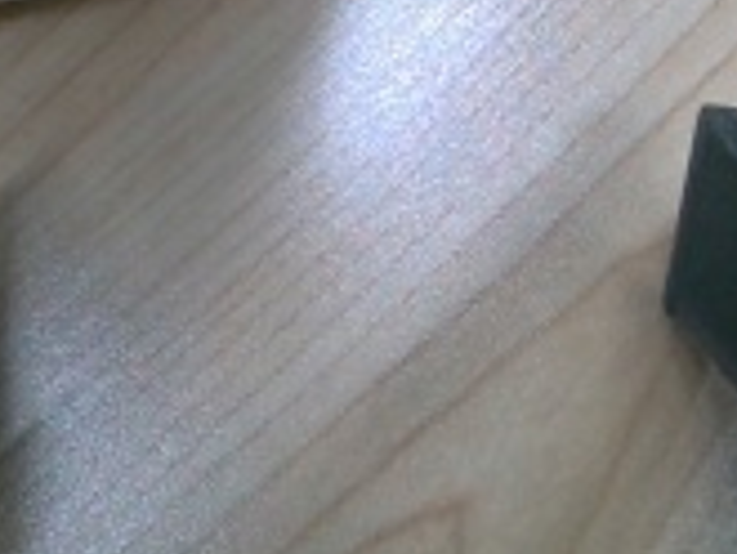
Point (618, 480) lies at roughly 0.10 m from the camera.
Point (529, 520) has a depth from the camera of 0.10 m.
From the look of it, point (127, 462) is 0.10 m from the camera.
Point (542, 346) sits 0.11 m from the camera.
